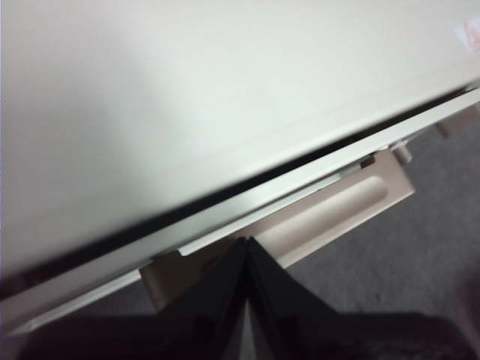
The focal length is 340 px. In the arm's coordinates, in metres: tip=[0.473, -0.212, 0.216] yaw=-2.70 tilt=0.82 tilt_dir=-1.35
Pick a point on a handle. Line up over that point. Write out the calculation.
Handle: at (330, 213)
Spot straight below the gripper: (248, 262)
Offset right in the image ≈ 0.036 m
Offset up in the image ≈ 0.023 m
Image right, in the arm's axes = (cos(yaw), sin(yaw)) = (cos(-2.70), sin(-2.70)) = (-0.904, -0.427)
Image up, in the arm's axes = (-sin(yaw), cos(yaw)) = (0.427, -0.904)
Move = offset right × image right + offset up × image up = 0.036 × (-0.904, -0.427) + 0.023 × (0.427, -0.904) = (-0.023, -0.036) m
Target = tip + move = (0.473, -0.212) + (-0.023, -0.036) = (0.450, -0.248) m
Length of the move = √((-0.023)² + (-0.036)²) = 0.043 m
Lined up to begin with (within 0.02 m)? 0.043 ≥ 0.02, so no
